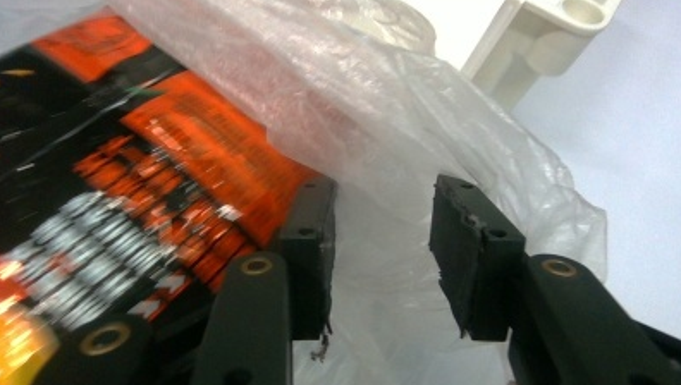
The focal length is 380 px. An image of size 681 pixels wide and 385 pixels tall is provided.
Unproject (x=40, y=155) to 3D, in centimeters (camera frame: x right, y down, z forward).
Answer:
(-8.4, -1.0, 10.5)

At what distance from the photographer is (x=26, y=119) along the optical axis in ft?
0.362

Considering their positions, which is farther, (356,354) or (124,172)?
(356,354)

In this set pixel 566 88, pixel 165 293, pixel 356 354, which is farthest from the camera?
pixel 566 88

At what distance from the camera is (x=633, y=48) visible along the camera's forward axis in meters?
0.253

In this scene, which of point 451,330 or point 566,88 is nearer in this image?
point 451,330

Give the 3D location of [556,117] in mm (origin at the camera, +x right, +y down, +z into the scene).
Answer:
(127, -44, 216)

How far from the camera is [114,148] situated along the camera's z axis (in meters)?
0.109

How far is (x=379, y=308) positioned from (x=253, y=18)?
117 millimetres

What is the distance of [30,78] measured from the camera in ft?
0.390

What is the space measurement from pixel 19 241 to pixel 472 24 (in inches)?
9.97

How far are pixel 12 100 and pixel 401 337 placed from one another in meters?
0.155

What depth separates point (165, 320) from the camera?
0.090 m

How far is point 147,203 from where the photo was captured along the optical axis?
0.339 feet

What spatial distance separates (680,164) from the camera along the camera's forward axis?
8.30 inches

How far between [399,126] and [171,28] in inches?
3.57

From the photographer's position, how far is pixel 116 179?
10.4 cm

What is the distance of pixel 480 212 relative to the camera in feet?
0.266

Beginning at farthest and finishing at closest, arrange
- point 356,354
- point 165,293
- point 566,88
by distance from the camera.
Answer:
point 566,88 → point 356,354 → point 165,293

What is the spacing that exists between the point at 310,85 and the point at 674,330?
194 millimetres

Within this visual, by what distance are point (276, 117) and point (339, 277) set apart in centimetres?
7.5

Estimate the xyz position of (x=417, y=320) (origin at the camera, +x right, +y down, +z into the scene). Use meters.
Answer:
(0.031, 0.052, 0.151)

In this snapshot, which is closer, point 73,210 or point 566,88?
point 73,210
